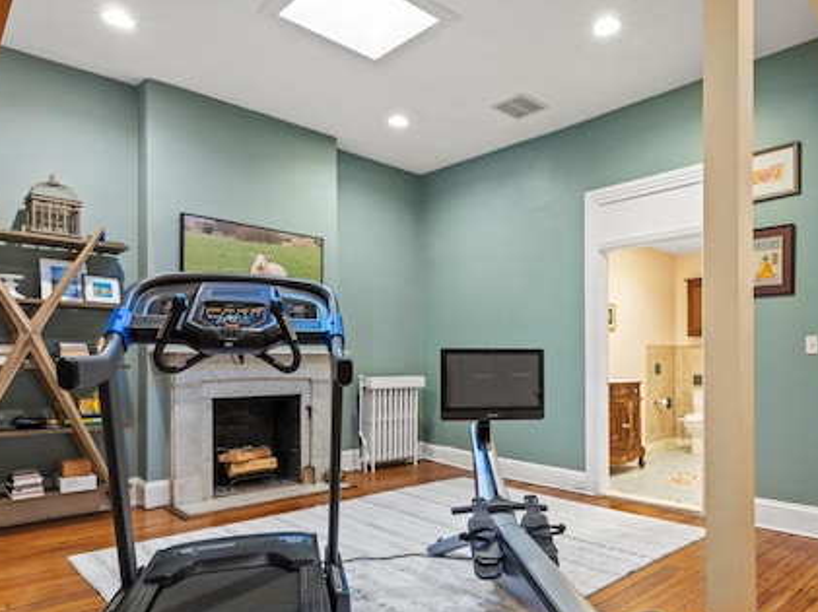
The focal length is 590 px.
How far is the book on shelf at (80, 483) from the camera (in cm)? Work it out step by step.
Opposite edges: (57, 482), (98, 480)
True size ≈ 26.2 cm
Apparent size = √((98 − 57)² + (482 − 480)²) = 41 px
Distance from the camera = focal length × true size ÷ apparent size = 590 × 26.2 ÷ 41 = 377.0 cm
